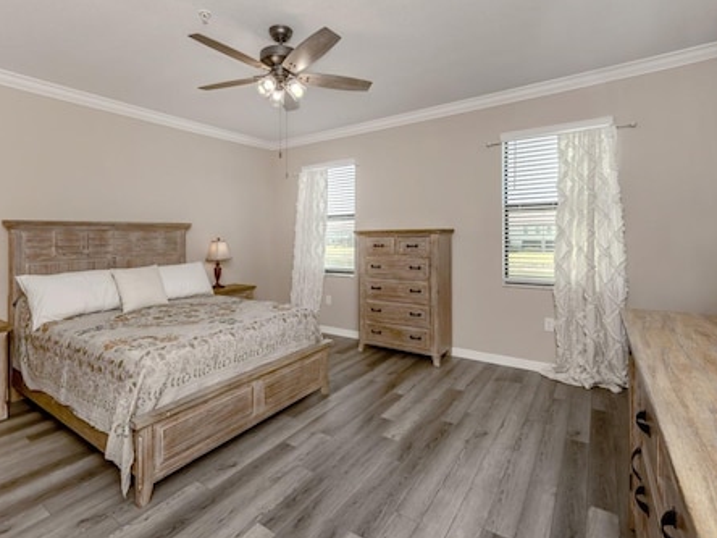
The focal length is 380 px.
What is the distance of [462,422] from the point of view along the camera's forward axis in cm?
281

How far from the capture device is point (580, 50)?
2828 mm

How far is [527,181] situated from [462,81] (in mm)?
1148

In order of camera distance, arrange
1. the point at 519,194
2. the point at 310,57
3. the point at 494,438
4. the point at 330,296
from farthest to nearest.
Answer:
the point at 330,296, the point at 519,194, the point at 494,438, the point at 310,57

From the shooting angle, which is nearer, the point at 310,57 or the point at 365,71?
the point at 310,57

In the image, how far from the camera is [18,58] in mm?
2731

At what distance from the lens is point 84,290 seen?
304 cm

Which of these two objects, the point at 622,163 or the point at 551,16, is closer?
the point at 551,16

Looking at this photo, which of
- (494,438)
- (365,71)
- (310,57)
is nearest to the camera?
(310,57)

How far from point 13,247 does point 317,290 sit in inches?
122

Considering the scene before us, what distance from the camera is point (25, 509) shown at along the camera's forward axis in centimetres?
193

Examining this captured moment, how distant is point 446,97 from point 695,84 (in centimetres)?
191

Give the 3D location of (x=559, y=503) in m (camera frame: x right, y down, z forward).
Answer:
(1.00, 1.16, 2.03)

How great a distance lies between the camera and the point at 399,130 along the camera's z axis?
434cm

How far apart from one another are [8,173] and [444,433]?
4004 mm

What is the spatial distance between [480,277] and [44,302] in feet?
12.4

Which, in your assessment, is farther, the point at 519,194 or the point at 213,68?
the point at 519,194

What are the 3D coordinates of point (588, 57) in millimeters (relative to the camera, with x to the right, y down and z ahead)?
(1796, -1670, 2937)

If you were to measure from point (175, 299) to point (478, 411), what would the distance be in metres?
2.86

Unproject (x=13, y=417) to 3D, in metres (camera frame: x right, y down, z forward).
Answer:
(-2.55, 1.08, 2.82)

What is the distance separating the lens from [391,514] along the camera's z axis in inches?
76.9

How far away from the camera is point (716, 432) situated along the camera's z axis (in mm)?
915

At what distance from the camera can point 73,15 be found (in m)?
2.22
